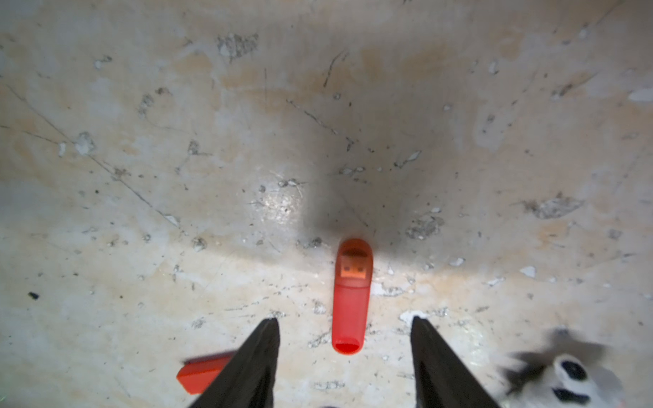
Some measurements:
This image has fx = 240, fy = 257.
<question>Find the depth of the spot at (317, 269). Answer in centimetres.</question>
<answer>Looks like 11.8 cm.</answer>
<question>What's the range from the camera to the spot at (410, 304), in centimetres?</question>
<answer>Estimated at 12.3 cm.</answer>
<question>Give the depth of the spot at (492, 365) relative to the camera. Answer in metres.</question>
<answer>0.136 m, roughly.</answer>
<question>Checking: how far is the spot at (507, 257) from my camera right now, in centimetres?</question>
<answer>Roughly 10.9 cm.</answer>
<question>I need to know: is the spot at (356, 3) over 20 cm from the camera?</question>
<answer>no</answer>
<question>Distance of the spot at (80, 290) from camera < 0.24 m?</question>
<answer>yes</answer>
